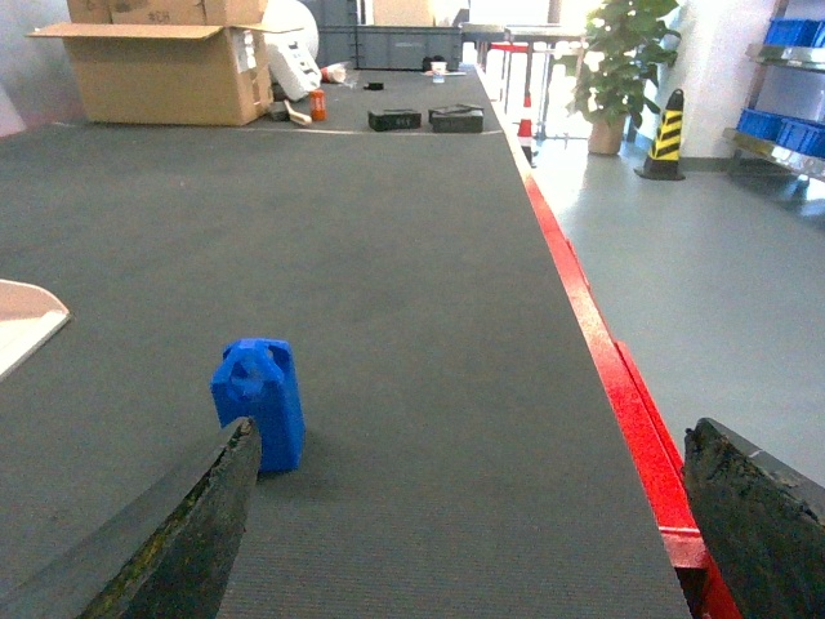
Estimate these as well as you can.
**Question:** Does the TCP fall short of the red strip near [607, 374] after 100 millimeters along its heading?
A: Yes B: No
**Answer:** A

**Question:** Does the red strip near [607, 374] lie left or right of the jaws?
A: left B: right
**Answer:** B

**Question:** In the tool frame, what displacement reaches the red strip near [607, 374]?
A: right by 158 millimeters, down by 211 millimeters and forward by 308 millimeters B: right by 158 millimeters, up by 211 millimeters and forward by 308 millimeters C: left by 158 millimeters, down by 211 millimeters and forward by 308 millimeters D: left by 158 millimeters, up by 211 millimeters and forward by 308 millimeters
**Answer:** A

